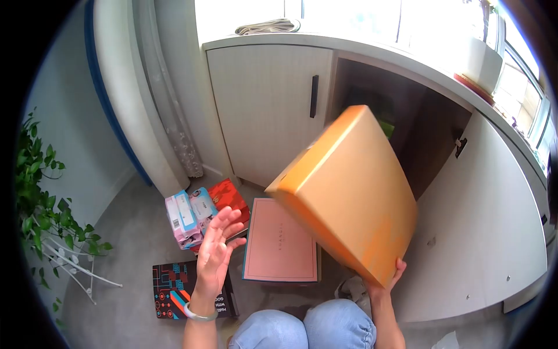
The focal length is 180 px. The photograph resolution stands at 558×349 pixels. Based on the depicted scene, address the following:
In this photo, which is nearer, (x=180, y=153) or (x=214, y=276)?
(x=214, y=276)

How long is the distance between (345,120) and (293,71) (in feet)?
0.744

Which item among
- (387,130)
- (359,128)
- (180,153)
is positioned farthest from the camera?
(180,153)

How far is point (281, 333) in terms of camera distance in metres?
0.226

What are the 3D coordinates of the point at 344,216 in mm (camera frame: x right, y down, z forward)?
(84, 50, 259)

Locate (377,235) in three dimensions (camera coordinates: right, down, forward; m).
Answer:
(0.165, 0.096, 0.294)

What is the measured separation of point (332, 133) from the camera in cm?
27.6

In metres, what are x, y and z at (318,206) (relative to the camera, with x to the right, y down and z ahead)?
(0.040, 0.030, 0.237)

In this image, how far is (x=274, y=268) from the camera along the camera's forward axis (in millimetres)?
462

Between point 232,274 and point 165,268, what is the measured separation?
28.7 cm

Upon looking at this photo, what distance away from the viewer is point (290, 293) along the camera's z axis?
1.116m

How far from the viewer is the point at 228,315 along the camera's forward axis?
461 millimetres

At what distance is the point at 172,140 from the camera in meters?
0.701

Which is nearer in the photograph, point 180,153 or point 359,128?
point 359,128

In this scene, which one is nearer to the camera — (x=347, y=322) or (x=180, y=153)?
(x=347, y=322)

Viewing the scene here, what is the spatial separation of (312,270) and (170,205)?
0.519 m

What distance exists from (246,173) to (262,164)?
12.3 cm

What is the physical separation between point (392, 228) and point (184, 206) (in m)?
0.615

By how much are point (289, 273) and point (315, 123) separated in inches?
16.65

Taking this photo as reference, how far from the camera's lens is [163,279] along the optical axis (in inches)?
19.48

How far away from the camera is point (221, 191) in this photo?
65.6 cm

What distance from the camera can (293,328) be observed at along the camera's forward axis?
0.240 metres

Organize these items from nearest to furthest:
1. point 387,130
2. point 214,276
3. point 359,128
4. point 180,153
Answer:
point 214,276 < point 359,128 < point 387,130 < point 180,153
